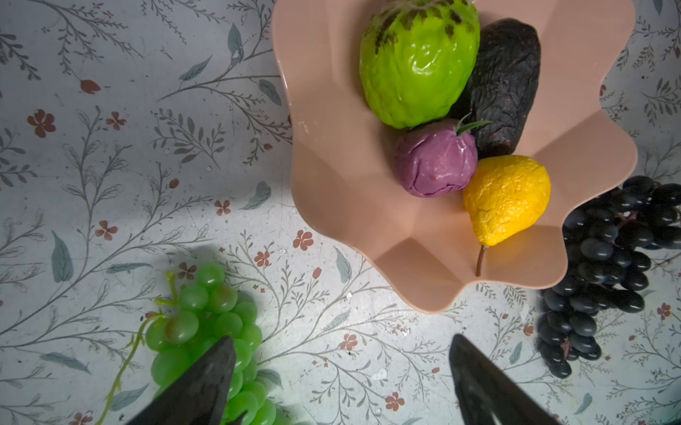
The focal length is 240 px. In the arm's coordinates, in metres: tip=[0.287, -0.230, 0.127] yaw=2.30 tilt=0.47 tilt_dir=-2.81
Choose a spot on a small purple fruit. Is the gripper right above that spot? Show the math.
Small purple fruit: at (436, 155)
Going straight down, the gripper lands at: (315, 269)
Offset right in the picture ≈ 0.075 m
Offset up in the picture ≈ 0.082 m
Picture right, in the arm's axes = (cos(yaw), sin(yaw)) = (cos(2.30), sin(2.30)) = (-0.666, 0.746)
Picture up, in the arm's axes = (-sin(yaw), cos(yaw)) = (-0.746, -0.666)
Move = offset right × picture right + offset up × picture up = 0.075 × (-0.666, 0.746) + 0.082 × (-0.746, -0.666) = (-0.111, 0.001) m
New position = tip + move = (0.287, -0.230) + (-0.111, 0.001) = (0.176, -0.229) m
Length of the move = √((-0.111)² + 0.001²) = 0.111 m
Lined up (within 0.02 m)? 0.111 ≥ 0.02, so no
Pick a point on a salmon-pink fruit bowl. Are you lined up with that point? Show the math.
Salmon-pink fruit bowl: at (415, 236)
Going straight down, the gripper lands at: (315, 269)
Offset right in the picture ≈ 0.077 m
Offset up in the picture ≈ 0.028 m
Picture right, in the arm's axes = (cos(yaw), sin(yaw)) = (cos(2.30), sin(2.30)) = (-0.666, 0.746)
Picture up, in the arm's axes = (-sin(yaw), cos(yaw)) = (-0.746, -0.666)
Move = offset right × picture right + offset up × picture up = 0.077 × (-0.666, 0.746) + 0.028 × (-0.746, -0.666) = (-0.072, 0.039) m
New position = tip + move = (0.287, -0.230) + (-0.072, 0.039) = (0.215, -0.191) m
Length of the move = √((-0.072)² + 0.039²) = 0.082 m
Lined up (within 0.02 m)? 0.082 ≥ 0.02, so no
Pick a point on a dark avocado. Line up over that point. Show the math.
Dark avocado: at (500, 92)
Going straight down, the gripper lands at: (315, 269)
Offset right in the picture ≈ 0.121 m
Offset up in the picture ≈ 0.122 m
Picture right, in the arm's axes = (cos(yaw), sin(yaw)) = (cos(2.30), sin(2.30)) = (-0.666, 0.746)
Picture up, in the arm's axes = (-sin(yaw), cos(yaw)) = (-0.746, -0.666)
Move = offset right × picture right + offset up × picture up = 0.121 × (-0.666, 0.746) + 0.122 × (-0.746, -0.666) = (-0.172, 0.009) m
New position = tip + move = (0.287, -0.230) + (-0.172, 0.009) = (0.115, -0.221) m
Length of the move = √((-0.172)² + 0.009²) = 0.172 m
Lined up before moving (within 0.02 m)? 0.172 ≥ 0.02, so no
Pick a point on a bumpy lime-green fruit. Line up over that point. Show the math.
Bumpy lime-green fruit: at (419, 46)
Going straight down, the gripper lands at: (315, 269)
Offset right in the picture ≈ 0.051 m
Offset up in the picture ≈ 0.132 m
Picture right, in the arm's axes = (cos(yaw), sin(yaw)) = (cos(2.30), sin(2.30)) = (-0.666, 0.746)
Picture up, in the arm's axes = (-sin(yaw), cos(yaw)) = (-0.746, -0.666)
Move = offset right × picture right + offset up × picture up = 0.051 × (-0.666, 0.746) + 0.132 × (-0.746, -0.666) = (-0.132, -0.050) m
New position = tip + move = (0.287, -0.230) + (-0.132, -0.050) = (0.155, -0.280) m
Length of the move = √((-0.132)² + (-0.050)²) = 0.141 m
Lined up before moving (within 0.02 m)? 0.141 ≥ 0.02, so no
